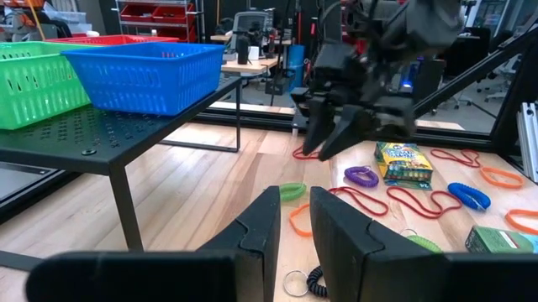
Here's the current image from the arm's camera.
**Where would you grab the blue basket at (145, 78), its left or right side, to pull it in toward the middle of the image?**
right

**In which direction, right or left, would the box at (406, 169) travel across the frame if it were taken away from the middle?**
right

